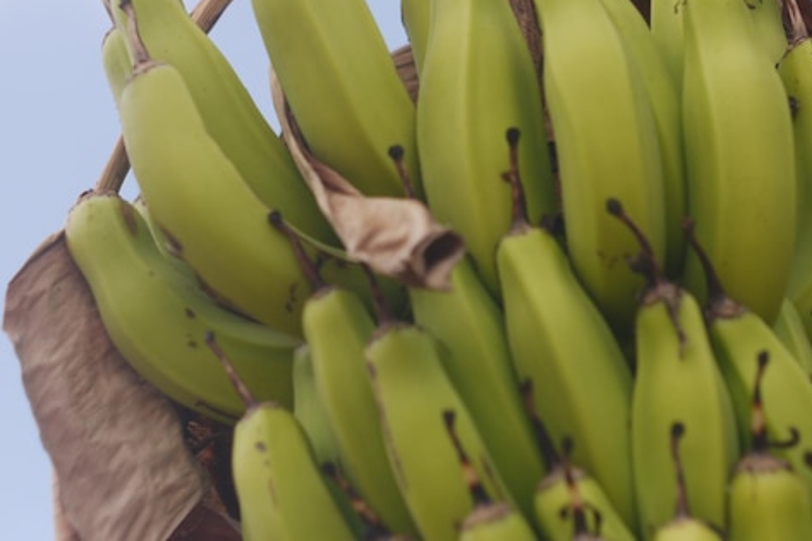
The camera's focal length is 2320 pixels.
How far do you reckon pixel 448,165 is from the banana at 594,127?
6.2 centimeters
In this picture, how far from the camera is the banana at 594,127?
81.3 centimeters
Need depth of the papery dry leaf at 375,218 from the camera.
74.7 centimeters
